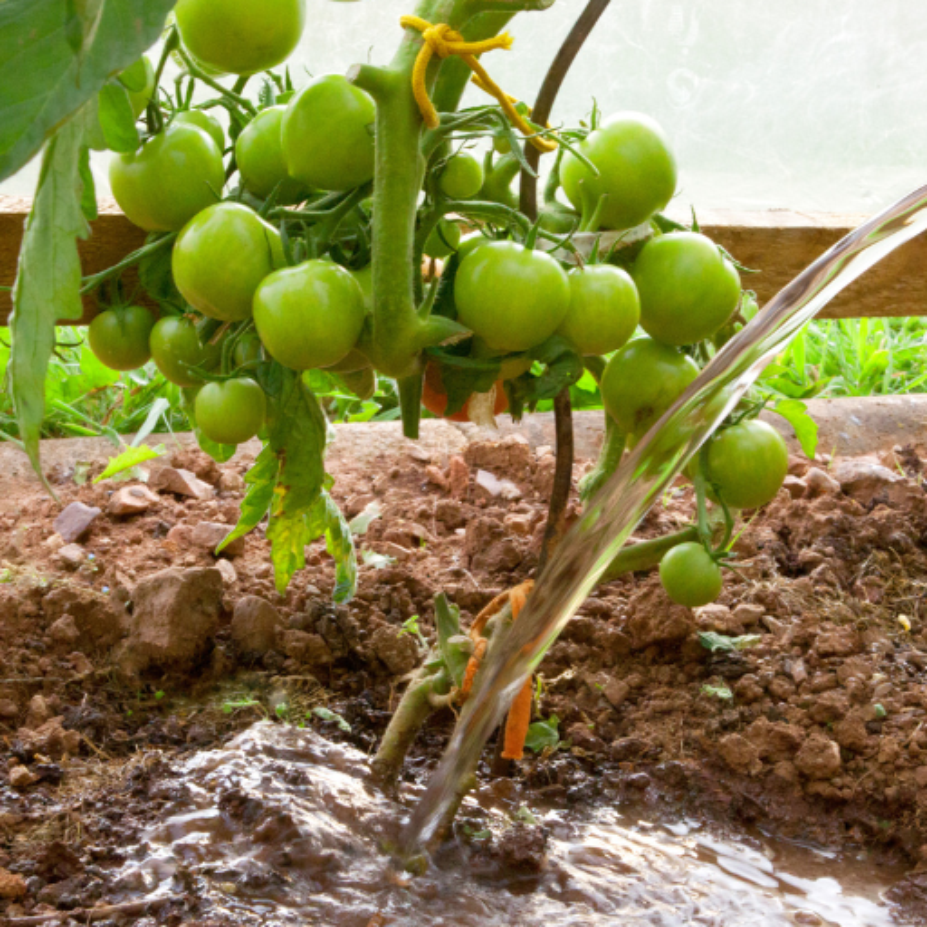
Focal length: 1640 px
[INFO] which farther the spot at pixel 616,183 vs the spot at pixel 754,670: The spot at pixel 754,670.
[INFO] the green tomato at 623,171 z-depth: 82.1cm.
[INFO] depth at the spot at pixel 24,299: 57.2cm.
[INFO] d(the yellow string tie at 480,76, the green tomato at 623,171): 9.2cm.
[INFO] the spot at pixel 24,299 to the spot at pixel 754,670 straight line: 71.6cm.
[INFO] distance from camera to the yellow string tie at 480,76: 77.8cm.
[INFO] the spot at pixel 629,381 depth value: 87.4cm.
